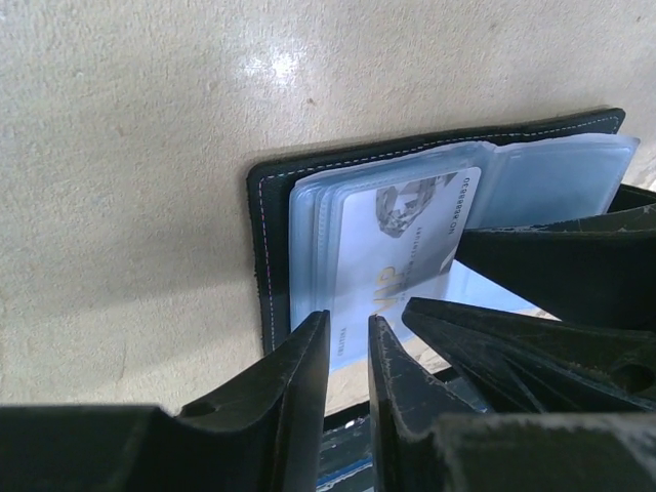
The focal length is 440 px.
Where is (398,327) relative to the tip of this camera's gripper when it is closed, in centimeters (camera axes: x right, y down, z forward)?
(2.4, 1.0, 4.2)

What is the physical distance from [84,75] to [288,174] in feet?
0.175

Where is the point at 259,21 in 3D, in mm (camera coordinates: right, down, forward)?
(-16, -53, 105)

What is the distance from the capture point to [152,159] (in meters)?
0.117

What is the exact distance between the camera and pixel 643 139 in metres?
0.201

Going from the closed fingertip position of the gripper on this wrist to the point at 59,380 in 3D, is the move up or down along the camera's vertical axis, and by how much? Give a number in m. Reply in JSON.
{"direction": "down", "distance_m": 0.019}

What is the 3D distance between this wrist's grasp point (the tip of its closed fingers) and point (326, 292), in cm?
1.5

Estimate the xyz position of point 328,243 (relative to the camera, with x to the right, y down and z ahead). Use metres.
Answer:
(0.001, -0.001, 0.144)

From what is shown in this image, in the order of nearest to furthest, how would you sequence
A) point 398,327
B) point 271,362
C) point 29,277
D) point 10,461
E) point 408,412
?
point 10,461 → point 408,412 → point 271,362 → point 29,277 → point 398,327

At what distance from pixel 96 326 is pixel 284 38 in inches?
4.07

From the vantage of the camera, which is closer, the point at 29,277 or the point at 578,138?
the point at 29,277

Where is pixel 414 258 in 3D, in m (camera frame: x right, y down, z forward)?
(0.033, 0.005, 0.165)

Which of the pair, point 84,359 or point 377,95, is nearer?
point 377,95

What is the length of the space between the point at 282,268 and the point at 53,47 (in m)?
0.084

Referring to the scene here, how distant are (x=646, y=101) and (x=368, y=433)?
0.778 ft

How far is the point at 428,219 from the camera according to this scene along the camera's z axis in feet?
0.508

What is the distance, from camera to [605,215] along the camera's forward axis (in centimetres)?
14.3

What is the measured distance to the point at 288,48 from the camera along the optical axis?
0.366 feet

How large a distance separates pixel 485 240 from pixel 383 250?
0.043 metres

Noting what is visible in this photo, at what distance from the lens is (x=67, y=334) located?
5.56 inches

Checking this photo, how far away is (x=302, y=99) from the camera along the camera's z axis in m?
0.122

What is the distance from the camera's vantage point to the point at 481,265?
0.176 meters

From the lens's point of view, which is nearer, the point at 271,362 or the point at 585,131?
the point at 271,362

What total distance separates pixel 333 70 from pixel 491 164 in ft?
0.228

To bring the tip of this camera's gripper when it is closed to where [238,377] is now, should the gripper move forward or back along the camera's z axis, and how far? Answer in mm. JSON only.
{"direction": "back", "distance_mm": 57}

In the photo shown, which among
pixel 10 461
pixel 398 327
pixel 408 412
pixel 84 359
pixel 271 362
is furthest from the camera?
pixel 398 327

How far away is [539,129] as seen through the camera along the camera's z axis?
16.1cm
